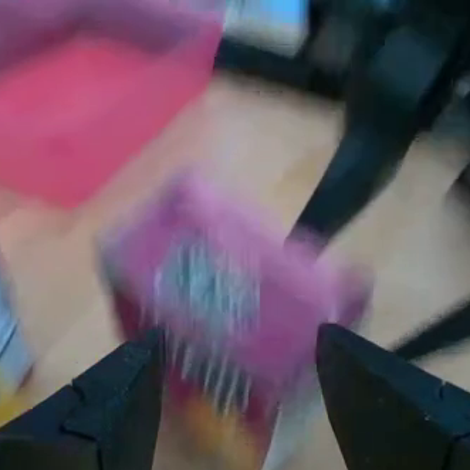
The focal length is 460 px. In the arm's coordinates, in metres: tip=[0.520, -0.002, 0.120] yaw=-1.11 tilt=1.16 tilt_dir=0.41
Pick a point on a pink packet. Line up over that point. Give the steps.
Pink packet: pixel (226, 307)
Where the gripper would land: (230, 367)
Gap right in the image ≈ -0.001 m
Gap up in the image ≈ 0.015 m
Image right, in the arm's axes = (cos(yaw), sin(yaw)) = (cos(-1.11), sin(-1.11)) = (0.445, -0.896)
Image up, in the arm's axes = (-sin(yaw), cos(yaw)) = (0.896, 0.445)
Move = gap right × image right + gap up × image up = -0.001 × (0.445, -0.896) + 0.015 × (0.896, 0.445) = (0.013, 0.008) m
New position = tip + move = (0.520, -0.002) + (0.013, 0.008) = (0.533, 0.006) m
Length of the move = √(0.013² + 0.008²) = 0.015 m
Lined up to begin with (within 0.02 m)? 0.015 < 0.02, so yes
